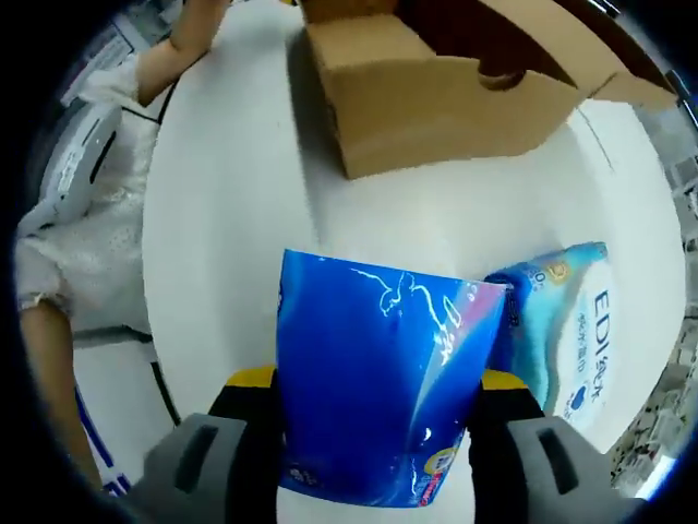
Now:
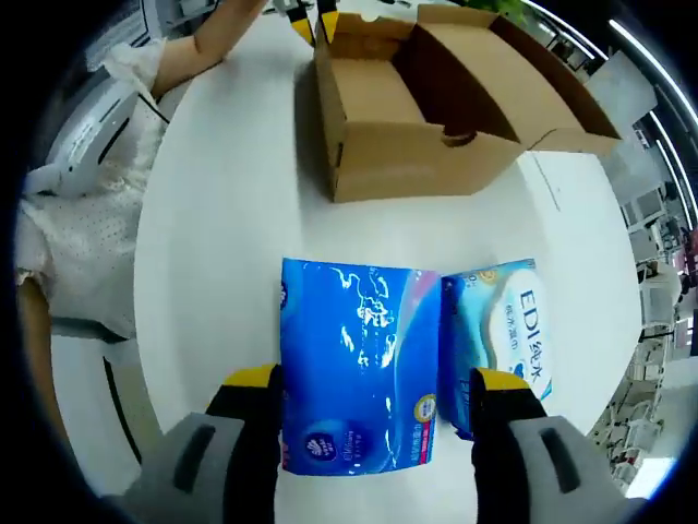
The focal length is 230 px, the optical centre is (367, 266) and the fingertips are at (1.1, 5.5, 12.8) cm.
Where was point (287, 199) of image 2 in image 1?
[291, 181]
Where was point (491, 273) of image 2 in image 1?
[562, 268]
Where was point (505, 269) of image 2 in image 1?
[576, 259]
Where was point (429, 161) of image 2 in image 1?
[464, 111]
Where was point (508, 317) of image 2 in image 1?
[580, 331]
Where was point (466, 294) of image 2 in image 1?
[532, 301]
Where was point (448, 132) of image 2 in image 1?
[485, 72]
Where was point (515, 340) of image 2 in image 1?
[583, 359]
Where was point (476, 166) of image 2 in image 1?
[530, 115]
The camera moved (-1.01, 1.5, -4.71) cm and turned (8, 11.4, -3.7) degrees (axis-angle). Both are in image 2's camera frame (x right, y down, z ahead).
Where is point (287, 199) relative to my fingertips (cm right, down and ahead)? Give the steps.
In image 1: (291, 181)
Lens distortion: small
Without the rotation = (291, 181) rotated by (-8, -11.4, 3.7) degrees = (246, 204)
Disparity in x = 246 - 287 = -41 px
Pixels from centre = 246 - 367 = -121 px
Depth = (focal length · move right - pixels from centre · move ahead) / disparity = (230 · (-1.01) - (-121) · (-4.71)) / (-41) = (-232.3 - 569.91) / (-41) = -802.21 / (-41) = 19.6 cm
Right of the camera ≈ -7.4 cm
Down from the camera ≈ -6.2 cm
From the fingertips = (right, down, depth) - fingertips = (-7.4, -6.2, 19.6) - (1.1, 5.5, 12.8) = (-8.5, -11.7, 6.8) cm
Between the fingers? no
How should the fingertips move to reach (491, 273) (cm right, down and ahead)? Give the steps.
In image 1: (562, 268)
Lens distortion: significant, but it mostly cancels in the depth
Without the rotation = (562, 268) rotated by (-8, -11.4, 3.7) degrees = (494, 308)
Disparity in y = 308 - 273 = 35 px
Pixels from centre = 308 - 266 = 42 px
Depth = (focal length · move down - pixels from centre · move ahead) / disparity = (230 · 1.5 - 42 · (-4.71)) / 35 = (345 - (-197.82)) / 35 = 542.82 / 35 = 15.5 cm
Right of the camera ≈ 9.3 cm
Down from the camera ≈ 0.5 cm
From the fingertips = (right, down, depth) - fingertips = (9.3, 0.5, 15.5) - (1.1, 5.5, 12.8) = (8.2, -5.0, 2.7) cm
Between the fingers? no
